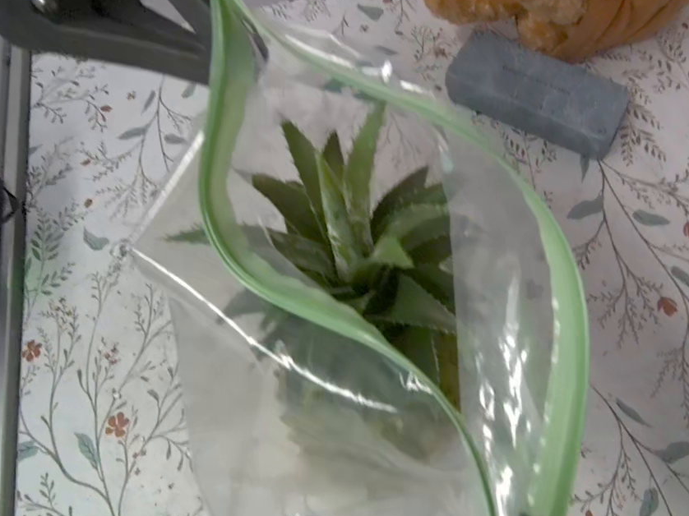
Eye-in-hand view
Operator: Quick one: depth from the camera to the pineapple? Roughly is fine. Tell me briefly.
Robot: Close to 20 cm.
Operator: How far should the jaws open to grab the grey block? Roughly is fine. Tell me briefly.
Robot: Best guess: 7 cm.
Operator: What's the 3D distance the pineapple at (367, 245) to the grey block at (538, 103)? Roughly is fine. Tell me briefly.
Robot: Around 34 cm, point to point.
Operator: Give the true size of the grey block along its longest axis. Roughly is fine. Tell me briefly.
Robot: Best guess, 16 cm.
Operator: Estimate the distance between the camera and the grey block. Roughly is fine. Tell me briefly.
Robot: Roughly 50 cm from the viewpoint.
